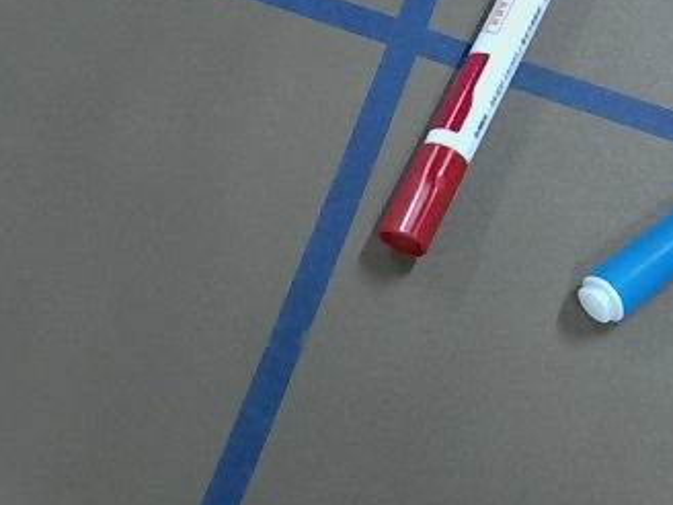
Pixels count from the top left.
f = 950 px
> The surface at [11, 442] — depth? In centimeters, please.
25.7 centimeters
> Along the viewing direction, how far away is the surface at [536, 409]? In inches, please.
10.5 inches
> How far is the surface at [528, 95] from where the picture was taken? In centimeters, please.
29.6 centimeters
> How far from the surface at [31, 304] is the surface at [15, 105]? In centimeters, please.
6.4 centimeters
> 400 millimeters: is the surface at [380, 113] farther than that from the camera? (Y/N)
N
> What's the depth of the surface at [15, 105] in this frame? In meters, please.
0.288 meters
